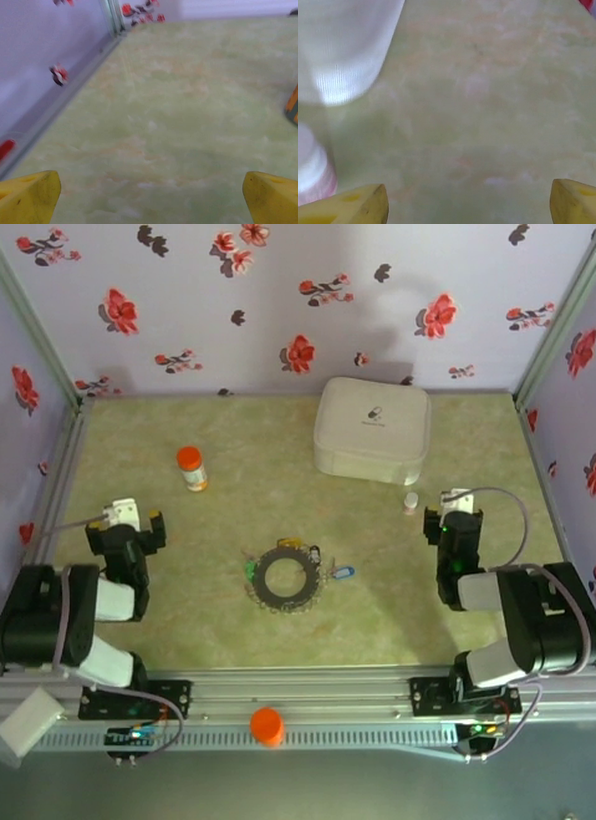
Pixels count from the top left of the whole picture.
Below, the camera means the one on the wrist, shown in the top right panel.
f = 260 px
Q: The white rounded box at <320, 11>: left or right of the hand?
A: left
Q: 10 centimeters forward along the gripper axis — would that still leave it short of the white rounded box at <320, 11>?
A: no
